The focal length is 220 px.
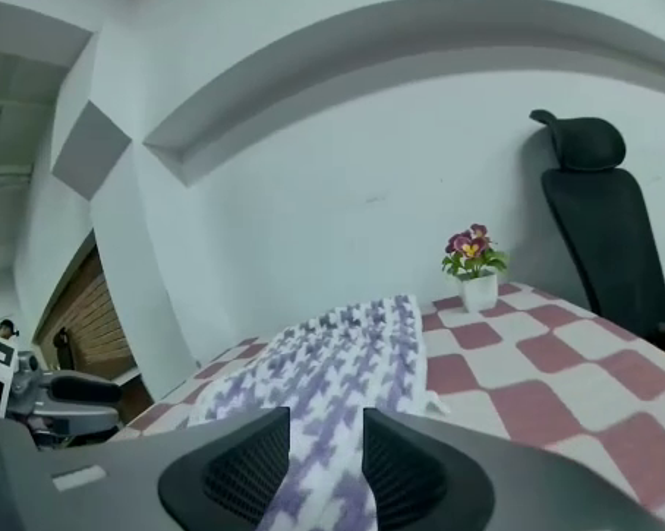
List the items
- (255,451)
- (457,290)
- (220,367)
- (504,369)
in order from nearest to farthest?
(255,451) < (504,369) < (220,367) < (457,290)

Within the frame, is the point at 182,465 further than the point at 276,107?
No

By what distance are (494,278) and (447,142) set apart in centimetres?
37.3

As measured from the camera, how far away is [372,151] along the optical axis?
561 millimetres

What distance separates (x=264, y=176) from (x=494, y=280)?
628 millimetres

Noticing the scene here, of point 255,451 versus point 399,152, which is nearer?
point 255,451

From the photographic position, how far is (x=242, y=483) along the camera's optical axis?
0.056m

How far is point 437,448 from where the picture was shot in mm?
57

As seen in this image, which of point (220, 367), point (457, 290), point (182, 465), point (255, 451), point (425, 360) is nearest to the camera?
point (182, 465)

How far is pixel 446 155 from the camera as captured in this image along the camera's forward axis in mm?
522

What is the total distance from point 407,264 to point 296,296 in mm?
326

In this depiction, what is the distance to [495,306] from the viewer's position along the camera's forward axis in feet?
1.214

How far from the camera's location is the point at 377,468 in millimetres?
78

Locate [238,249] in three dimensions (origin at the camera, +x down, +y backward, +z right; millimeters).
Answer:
(-57, -677, -298)

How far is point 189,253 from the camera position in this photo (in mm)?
639

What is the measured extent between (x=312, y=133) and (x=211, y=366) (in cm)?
67.2

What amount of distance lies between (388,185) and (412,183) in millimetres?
59

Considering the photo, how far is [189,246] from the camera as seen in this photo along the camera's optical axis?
25.41 inches

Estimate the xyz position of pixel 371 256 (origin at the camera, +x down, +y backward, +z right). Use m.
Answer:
(-0.024, -0.589, 0.102)

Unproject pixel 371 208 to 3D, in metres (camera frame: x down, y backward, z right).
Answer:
(-0.149, -0.577, 0.100)

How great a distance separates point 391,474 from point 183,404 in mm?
408

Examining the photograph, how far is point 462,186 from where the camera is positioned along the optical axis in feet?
1.710

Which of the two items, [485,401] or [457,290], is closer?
[485,401]
